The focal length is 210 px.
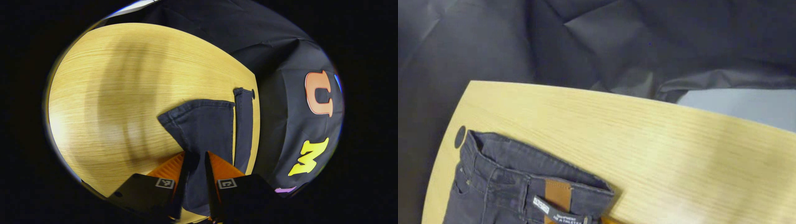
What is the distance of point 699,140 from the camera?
0.124m

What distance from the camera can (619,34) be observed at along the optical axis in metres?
0.753

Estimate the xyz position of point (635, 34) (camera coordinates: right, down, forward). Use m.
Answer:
(0.157, -0.359, 0.743)

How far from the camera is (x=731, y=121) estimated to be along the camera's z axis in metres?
0.118

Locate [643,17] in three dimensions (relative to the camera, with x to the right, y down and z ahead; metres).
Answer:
(0.179, -0.409, 0.665)

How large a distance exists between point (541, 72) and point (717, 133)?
665mm

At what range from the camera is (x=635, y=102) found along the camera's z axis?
167 mm

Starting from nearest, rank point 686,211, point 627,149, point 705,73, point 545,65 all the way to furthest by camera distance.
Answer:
point 686,211 → point 627,149 → point 545,65 → point 705,73

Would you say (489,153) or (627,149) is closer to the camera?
(627,149)

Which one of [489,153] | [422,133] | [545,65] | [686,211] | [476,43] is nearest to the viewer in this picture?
[686,211]

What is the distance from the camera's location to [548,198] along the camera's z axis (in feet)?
0.476

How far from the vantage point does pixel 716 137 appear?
11.9 centimetres

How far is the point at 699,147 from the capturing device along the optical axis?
12.2 centimetres

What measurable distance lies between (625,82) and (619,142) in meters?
0.841

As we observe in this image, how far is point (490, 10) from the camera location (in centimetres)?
48.5

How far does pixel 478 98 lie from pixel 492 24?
0.310 meters

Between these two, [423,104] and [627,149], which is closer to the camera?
[627,149]

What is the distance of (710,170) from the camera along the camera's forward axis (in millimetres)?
110

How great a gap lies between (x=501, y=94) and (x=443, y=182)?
0.275m

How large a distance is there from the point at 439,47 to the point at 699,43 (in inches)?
35.78

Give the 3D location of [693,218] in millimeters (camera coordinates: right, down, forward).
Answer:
(63, 72, 98)

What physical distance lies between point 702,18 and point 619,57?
408 millimetres

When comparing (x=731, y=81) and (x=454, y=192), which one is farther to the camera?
(x=731, y=81)
